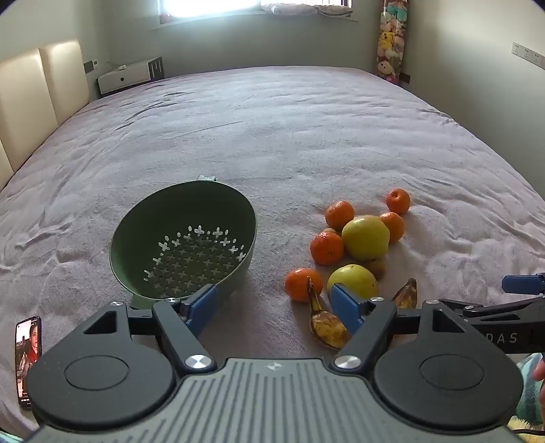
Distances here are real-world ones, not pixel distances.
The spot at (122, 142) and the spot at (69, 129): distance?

About 59.9 centimetres

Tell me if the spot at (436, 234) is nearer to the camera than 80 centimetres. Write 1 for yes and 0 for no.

1

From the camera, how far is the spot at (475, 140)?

About 69.0 centimetres

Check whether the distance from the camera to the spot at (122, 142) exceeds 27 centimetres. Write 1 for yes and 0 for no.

1

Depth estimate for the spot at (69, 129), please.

About 86.1 centimetres

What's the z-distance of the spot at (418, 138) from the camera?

About 63.6 centimetres

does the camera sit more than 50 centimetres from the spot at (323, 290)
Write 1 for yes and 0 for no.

0

